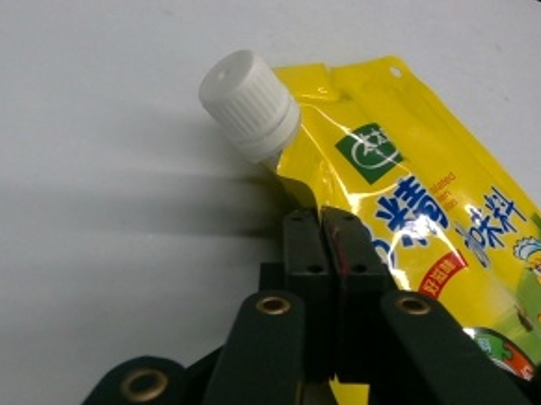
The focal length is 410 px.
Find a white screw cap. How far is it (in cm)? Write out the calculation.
Location: (248, 99)
Opposite edges: (222, 128), (279, 82)
Apparent size = √((279 − 222)² + (128 − 82)²) = 73 px
Physical size ≈ 1.8 cm
Distance from the camera = focal length × physical size ÷ apparent size = 410 × 1.8 ÷ 73 = 10.1 cm
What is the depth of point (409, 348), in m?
0.060
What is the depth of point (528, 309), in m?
0.124
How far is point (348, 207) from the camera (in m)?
0.111
